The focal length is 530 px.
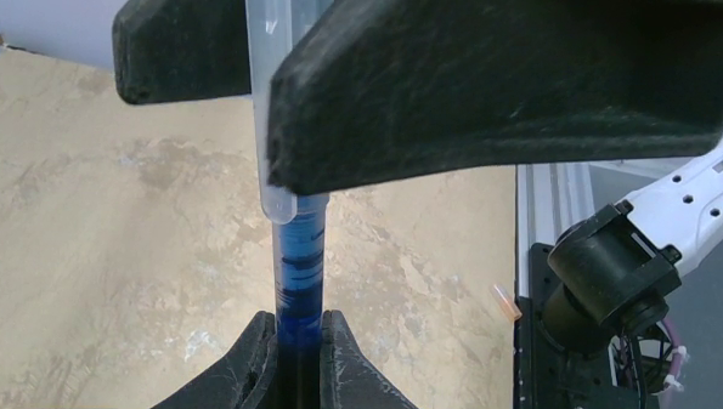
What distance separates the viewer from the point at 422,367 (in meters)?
0.467

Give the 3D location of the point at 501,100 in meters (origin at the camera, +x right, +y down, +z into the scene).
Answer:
(0.018, -0.014, 0.071)

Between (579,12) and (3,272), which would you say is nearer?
(579,12)

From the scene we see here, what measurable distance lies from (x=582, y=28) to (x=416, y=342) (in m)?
0.435

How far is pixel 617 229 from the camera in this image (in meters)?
0.404

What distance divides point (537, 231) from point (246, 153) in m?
0.346

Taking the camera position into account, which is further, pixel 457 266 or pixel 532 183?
pixel 532 183

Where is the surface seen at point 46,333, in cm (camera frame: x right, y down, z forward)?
(-27.7, 11.3, 43.6)

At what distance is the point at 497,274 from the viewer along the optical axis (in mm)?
550

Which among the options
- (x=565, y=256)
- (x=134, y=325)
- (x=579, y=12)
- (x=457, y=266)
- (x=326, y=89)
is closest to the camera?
(x=326, y=89)

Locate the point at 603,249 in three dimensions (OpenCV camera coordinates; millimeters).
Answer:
(181, 34, 401)

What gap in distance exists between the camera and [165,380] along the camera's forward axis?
1.388 ft

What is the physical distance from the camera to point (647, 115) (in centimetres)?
9.1

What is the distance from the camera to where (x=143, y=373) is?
42.5 centimetres

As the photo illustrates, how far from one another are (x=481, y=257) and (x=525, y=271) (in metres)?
0.046

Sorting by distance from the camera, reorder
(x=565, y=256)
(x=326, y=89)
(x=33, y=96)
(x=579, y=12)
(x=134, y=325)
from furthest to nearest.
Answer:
1. (x=33, y=96)
2. (x=134, y=325)
3. (x=565, y=256)
4. (x=579, y=12)
5. (x=326, y=89)

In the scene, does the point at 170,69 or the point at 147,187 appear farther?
the point at 147,187

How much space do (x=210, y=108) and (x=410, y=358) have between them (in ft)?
1.331

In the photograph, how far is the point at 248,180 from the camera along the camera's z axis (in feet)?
1.944

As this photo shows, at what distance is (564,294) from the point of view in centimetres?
45.4

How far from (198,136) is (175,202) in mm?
108

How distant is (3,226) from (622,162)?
28.38 inches

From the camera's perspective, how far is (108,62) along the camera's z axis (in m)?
0.730
